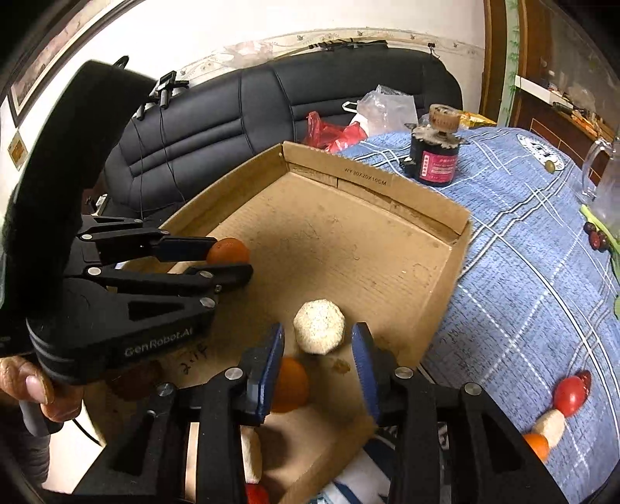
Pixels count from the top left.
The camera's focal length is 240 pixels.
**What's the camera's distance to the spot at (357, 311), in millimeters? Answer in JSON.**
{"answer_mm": 158}

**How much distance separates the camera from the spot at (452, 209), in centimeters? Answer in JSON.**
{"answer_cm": 16.2}

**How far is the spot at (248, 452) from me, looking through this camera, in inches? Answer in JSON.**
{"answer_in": 3.6}

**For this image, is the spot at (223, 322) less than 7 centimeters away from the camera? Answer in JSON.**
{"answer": false}

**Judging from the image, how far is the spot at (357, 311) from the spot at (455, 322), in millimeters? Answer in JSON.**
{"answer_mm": 73}

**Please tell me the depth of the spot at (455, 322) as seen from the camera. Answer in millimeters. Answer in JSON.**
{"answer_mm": 146}

